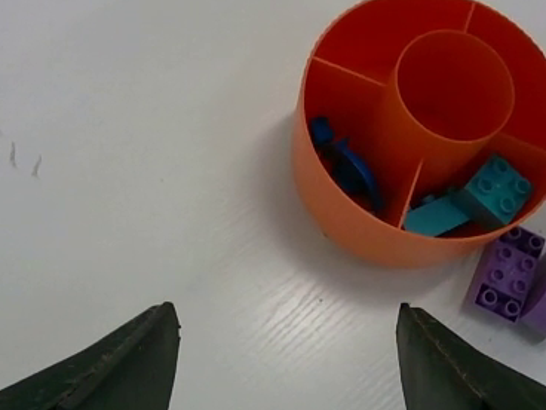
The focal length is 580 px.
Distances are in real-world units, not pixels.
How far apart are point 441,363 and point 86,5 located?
0.392 m

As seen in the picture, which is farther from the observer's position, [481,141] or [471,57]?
[471,57]

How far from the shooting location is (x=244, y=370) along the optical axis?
348mm

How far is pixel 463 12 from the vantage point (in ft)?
1.103

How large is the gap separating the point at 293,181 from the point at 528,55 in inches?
6.35

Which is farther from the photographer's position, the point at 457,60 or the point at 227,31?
the point at 227,31

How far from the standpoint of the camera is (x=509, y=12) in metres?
0.445

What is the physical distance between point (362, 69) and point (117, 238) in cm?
18.7

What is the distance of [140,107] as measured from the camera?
39.8cm

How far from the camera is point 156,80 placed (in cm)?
40.5

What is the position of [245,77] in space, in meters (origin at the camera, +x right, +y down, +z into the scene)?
(-0.018, -0.087, 0.410)

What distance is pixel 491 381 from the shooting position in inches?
3.54

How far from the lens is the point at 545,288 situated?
343 mm

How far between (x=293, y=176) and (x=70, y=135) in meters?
0.146

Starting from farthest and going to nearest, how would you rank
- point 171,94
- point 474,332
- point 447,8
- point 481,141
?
point 171,94
point 474,332
point 447,8
point 481,141

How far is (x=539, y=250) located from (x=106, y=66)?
31.2 cm

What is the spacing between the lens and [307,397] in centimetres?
34.5

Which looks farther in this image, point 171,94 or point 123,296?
point 171,94

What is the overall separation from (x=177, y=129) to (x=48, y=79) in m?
0.091

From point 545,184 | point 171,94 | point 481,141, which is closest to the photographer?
point 481,141

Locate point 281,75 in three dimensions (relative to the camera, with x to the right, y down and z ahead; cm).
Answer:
(0.6, -9.0, 41.3)

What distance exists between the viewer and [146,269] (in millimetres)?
363

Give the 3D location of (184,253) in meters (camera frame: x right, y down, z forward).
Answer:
(-0.055, 0.031, 0.369)
